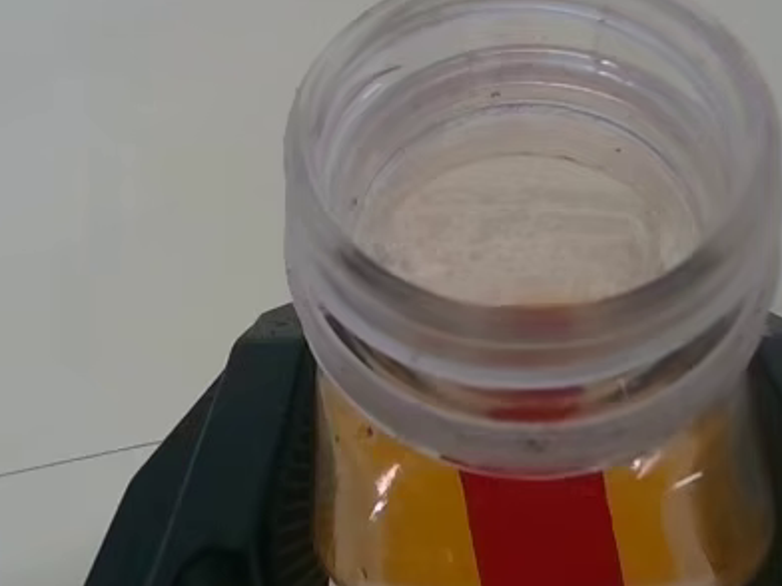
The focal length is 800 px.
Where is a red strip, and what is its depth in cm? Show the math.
Location: (545, 547)
Endpoints: (480, 573), (617, 549)
Apparent size = sqrt((617 - 480)^2 + (573 - 549)^2) = 139 px
True size ≈ 1.2 cm
Distance from the camera = focal length * true size / apparent size = 800 * 1.2 / 139 = 6.9 cm
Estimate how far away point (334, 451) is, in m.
0.070
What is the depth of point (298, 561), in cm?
6.6
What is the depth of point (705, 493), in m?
0.068
